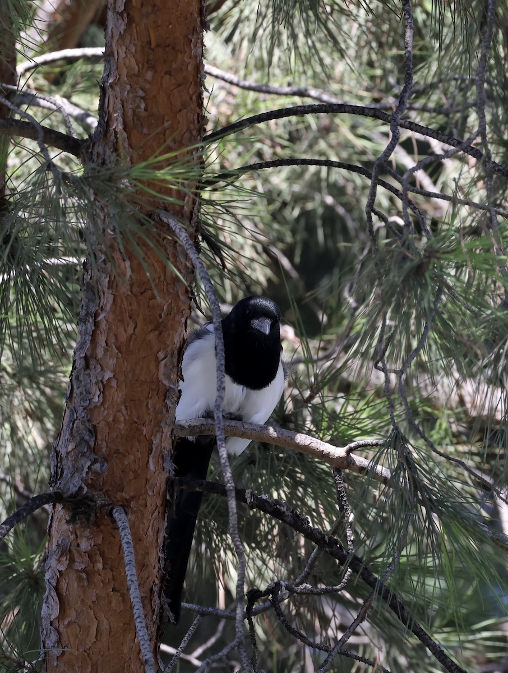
### Give the depth of the black and white bird located at 239,401 relative to the camera.
Maybe 1.43 meters.

### If I'm looking through this camera, how far away is the tree branch located at 294,443?
1.12 meters, roughly.

### i need the depth for the point at 283,567
Estimated at 1.35 meters.

